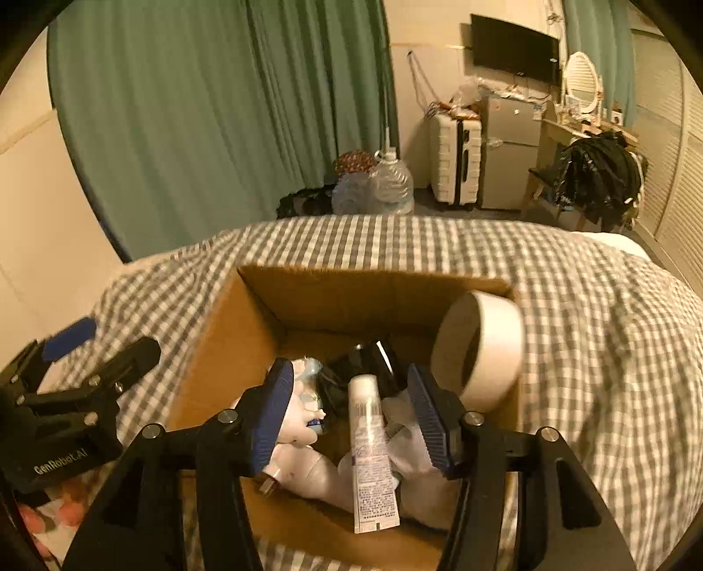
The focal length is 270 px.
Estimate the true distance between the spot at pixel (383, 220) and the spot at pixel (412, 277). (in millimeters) Roughly 237 mm in a straight line.
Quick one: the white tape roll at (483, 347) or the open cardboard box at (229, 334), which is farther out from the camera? That's the open cardboard box.
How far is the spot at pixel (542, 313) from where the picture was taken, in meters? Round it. Maybe 0.23 m.
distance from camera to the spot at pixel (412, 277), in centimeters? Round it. Roughly 18 cm from the viewpoint.
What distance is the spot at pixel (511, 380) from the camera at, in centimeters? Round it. Around 13 cm.
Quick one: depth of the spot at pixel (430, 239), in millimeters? 341 mm, roughly.
